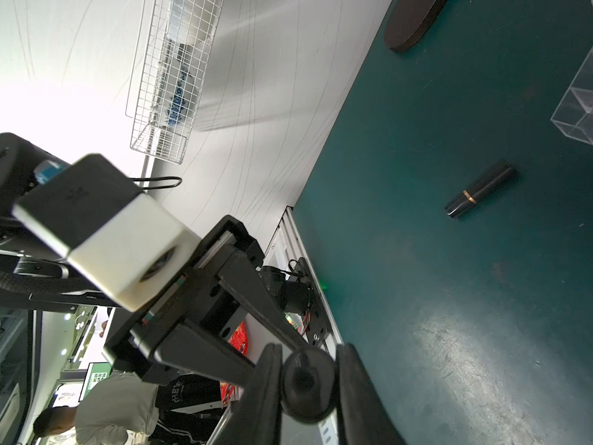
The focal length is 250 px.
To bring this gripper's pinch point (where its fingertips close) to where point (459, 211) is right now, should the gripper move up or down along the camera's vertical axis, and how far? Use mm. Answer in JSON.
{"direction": "up", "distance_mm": 62}

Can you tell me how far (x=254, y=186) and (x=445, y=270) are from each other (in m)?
0.538

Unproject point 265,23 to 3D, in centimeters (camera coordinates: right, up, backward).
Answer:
(-6.4, 39.1, -51.8)

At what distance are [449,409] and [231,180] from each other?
628mm

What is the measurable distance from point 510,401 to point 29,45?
0.858 m

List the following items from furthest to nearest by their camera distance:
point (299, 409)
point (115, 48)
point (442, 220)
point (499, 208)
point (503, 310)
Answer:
point (115, 48) → point (442, 220) → point (499, 208) → point (503, 310) → point (299, 409)

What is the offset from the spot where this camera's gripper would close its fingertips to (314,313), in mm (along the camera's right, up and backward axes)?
(36, -125, -423)

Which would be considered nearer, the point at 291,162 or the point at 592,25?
the point at 592,25

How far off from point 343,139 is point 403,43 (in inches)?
8.07

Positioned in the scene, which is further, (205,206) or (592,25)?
(205,206)

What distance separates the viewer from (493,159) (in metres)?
0.288

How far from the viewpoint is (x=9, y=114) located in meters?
0.512

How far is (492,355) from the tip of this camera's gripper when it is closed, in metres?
0.260

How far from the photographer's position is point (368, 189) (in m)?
0.471

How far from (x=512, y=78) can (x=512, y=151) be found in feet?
0.299

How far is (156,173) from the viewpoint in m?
0.645

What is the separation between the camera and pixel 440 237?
1.069 feet

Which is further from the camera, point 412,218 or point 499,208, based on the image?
point 412,218

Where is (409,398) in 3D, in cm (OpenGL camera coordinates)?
(14.2, -20.5, -31.3)

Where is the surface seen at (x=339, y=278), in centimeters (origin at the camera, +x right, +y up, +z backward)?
(8.5, -10.0, -48.5)

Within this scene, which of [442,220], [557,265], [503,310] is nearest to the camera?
[557,265]

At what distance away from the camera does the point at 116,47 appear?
1.585 ft

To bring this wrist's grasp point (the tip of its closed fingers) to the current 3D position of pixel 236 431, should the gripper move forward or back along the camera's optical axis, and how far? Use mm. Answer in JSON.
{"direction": "back", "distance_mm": 34}

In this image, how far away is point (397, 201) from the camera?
40.1 centimetres

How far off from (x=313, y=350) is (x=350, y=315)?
0.382 metres

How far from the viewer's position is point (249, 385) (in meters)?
0.079

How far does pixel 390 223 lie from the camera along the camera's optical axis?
1.328 feet
